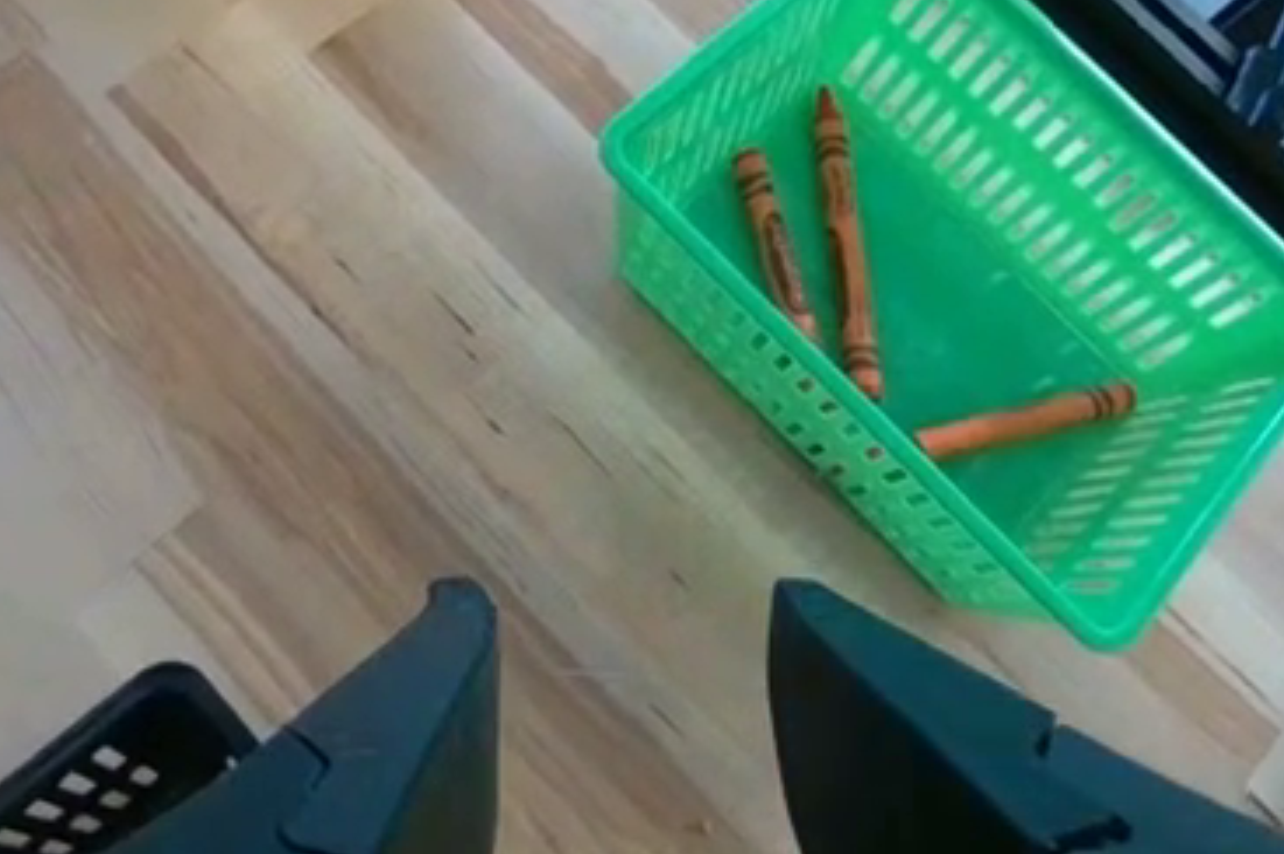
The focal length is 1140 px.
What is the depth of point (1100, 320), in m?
0.307
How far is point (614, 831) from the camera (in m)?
0.257
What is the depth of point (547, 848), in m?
0.253
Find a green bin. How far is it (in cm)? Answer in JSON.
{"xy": [981, 330], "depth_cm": 30.8}
